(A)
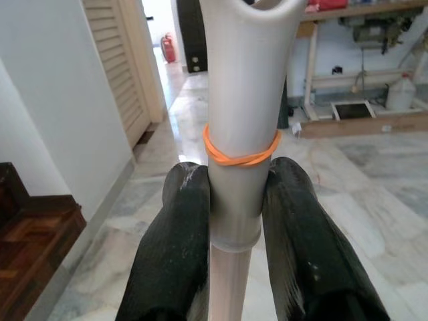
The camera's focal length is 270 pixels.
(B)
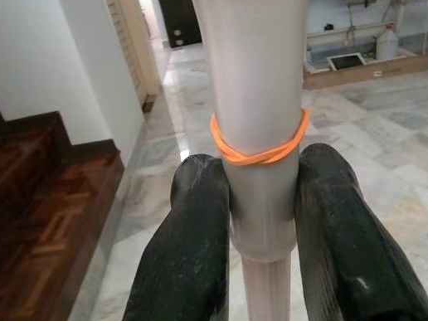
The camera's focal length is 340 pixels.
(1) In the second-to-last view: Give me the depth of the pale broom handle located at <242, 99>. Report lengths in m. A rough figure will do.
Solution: 0.07 m
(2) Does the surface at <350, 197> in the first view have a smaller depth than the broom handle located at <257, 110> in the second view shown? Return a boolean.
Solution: false
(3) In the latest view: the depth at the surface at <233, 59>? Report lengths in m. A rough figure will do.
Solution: 0.07 m
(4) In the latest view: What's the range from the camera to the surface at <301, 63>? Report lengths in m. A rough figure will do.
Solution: 0.07 m
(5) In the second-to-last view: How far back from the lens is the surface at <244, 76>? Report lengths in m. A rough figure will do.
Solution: 0.07 m
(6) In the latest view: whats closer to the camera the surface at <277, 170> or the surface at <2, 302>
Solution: the surface at <277, 170>
